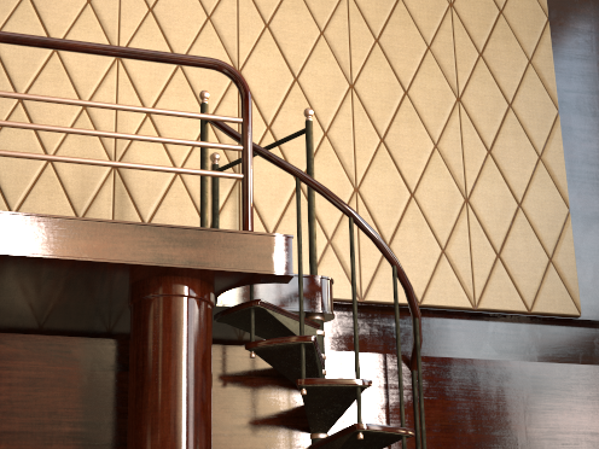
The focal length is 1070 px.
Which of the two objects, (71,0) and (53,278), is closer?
(53,278)

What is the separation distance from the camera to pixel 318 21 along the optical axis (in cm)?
572

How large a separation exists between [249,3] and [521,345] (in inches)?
88.9

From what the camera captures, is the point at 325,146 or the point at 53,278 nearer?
the point at 53,278

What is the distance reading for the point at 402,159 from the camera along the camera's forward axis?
5.55m

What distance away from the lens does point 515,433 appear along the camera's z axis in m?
4.54

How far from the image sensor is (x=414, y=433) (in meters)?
4.41

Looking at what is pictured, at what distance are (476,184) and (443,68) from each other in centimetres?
68

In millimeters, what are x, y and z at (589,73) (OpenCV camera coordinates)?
(1645, -853, 6157)

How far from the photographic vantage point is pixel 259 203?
523 centimetres

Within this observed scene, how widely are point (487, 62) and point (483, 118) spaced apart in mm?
357

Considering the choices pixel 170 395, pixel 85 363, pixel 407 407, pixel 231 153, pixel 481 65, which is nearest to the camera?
pixel 170 395

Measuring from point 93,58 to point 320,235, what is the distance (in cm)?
140

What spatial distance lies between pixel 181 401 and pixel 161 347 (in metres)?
0.21

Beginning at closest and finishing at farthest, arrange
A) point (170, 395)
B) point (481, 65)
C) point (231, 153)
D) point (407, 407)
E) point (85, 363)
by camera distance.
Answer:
point (170, 395)
point (85, 363)
point (407, 407)
point (231, 153)
point (481, 65)

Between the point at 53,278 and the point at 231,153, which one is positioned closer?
the point at 53,278

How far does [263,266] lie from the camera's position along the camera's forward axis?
3966 millimetres

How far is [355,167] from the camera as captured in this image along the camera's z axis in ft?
18.0

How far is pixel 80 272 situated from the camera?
389 centimetres

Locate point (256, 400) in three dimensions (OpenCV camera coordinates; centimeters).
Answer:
(-17, 71, 427)

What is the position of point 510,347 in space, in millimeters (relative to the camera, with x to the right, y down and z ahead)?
(1075, 626, 5438)

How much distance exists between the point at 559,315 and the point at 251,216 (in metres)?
2.15

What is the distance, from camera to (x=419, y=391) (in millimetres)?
4257
